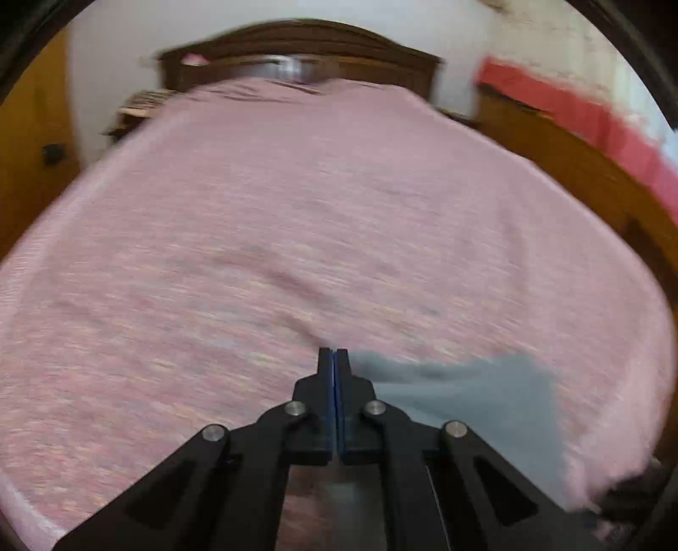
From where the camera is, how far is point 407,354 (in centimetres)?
16.4

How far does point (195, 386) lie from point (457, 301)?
20.6 centimetres

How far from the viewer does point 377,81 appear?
54.68 inches

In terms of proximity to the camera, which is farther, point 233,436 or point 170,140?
point 170,140

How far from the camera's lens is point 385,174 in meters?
0.359

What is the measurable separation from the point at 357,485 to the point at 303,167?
37.7cm

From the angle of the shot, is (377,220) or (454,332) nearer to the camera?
(454,332)

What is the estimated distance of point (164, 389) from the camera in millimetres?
135

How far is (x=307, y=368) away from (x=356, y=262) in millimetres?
104

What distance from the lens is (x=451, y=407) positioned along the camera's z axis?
0.401 feet

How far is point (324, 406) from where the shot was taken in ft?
0.261

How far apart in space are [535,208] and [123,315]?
0.621m

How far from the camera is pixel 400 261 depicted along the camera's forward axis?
0.229 meters

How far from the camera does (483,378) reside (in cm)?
13.7

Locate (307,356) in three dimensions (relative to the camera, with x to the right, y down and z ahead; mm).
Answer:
(-13, 43, 162)

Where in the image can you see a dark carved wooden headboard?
(297,55)

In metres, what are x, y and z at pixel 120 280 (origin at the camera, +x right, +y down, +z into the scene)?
(-0.197, -0.007, 0.191)
